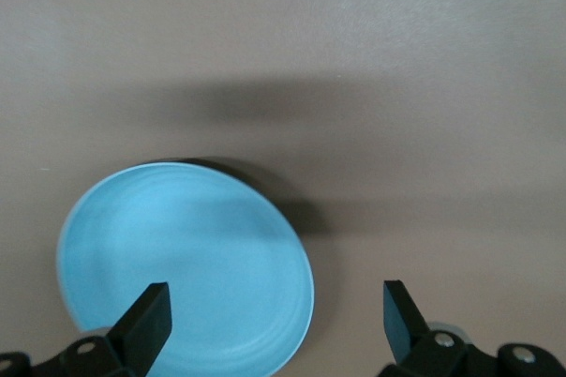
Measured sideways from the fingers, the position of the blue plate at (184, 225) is 8.3cm to the left.
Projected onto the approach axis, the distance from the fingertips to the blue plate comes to 12.7cm.
